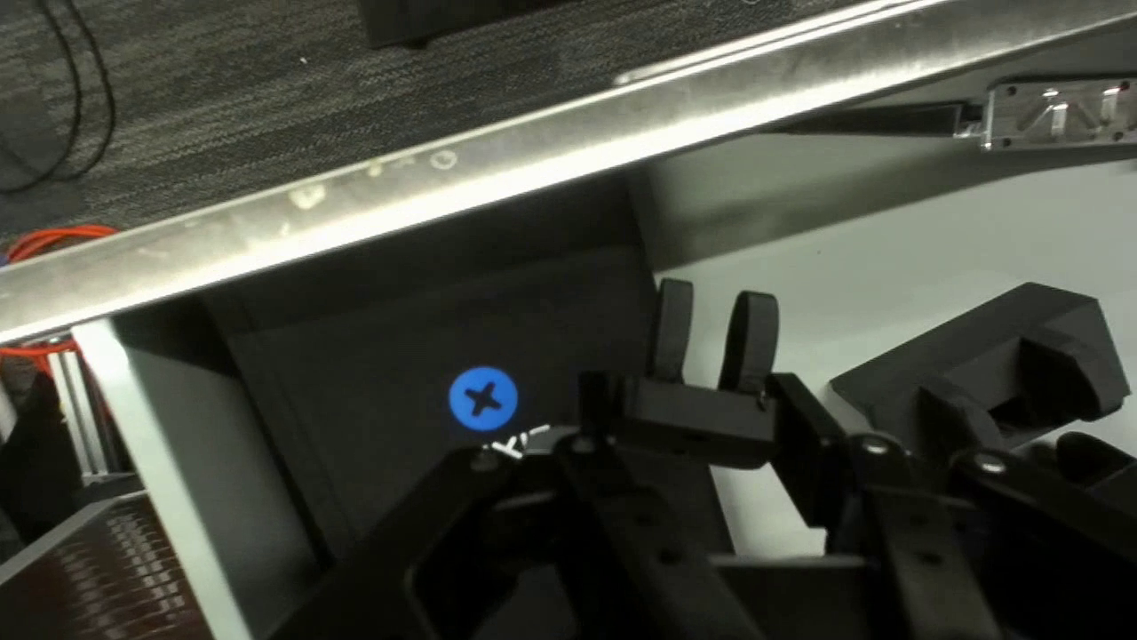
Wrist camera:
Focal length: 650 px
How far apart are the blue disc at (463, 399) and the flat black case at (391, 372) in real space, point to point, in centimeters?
Roughly 2.3 centimeters.
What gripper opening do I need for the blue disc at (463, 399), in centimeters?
Probably around 2.1 centimeters.
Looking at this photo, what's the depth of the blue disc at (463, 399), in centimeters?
It's 19.8 centimeters away.
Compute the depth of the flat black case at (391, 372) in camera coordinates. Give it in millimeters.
Looks like 195 millimeters.
